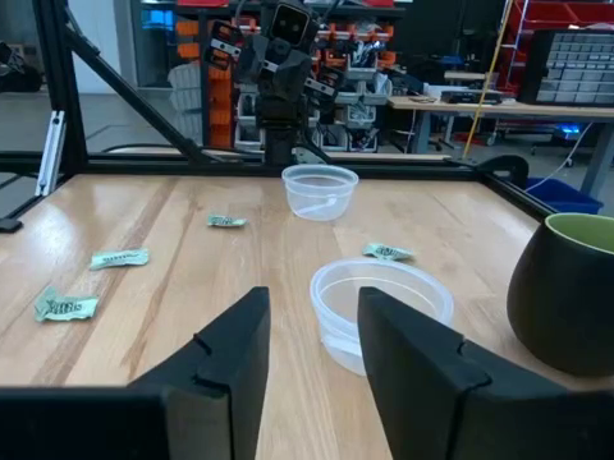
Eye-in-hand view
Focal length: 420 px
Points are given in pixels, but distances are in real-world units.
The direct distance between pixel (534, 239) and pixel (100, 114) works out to 4227 millimeters.
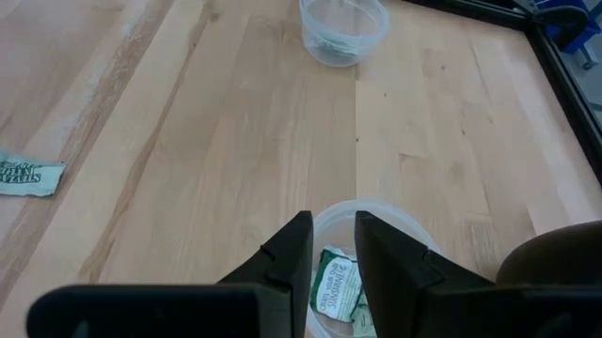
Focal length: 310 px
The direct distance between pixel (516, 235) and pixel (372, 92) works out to 212 millimeters.
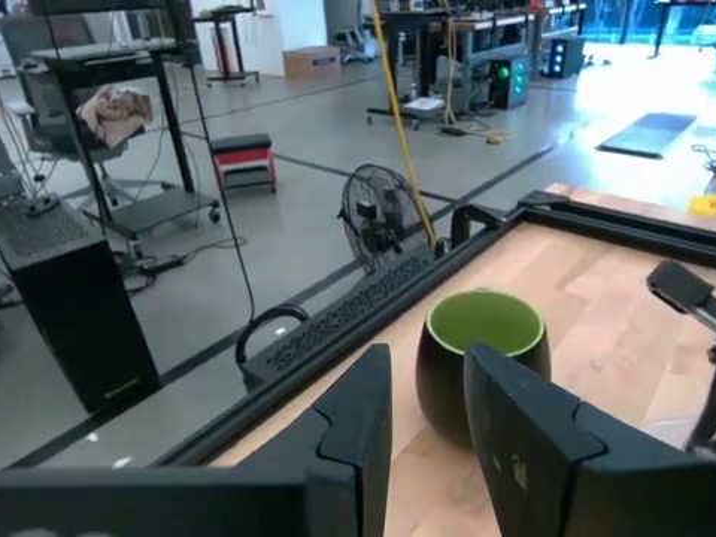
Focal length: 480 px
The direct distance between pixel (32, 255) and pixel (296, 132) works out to 3509 millimeters.
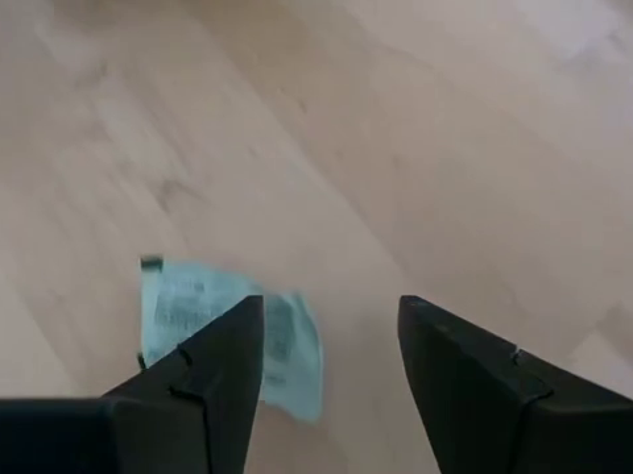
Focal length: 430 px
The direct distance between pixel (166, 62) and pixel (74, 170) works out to 50 millimeters.
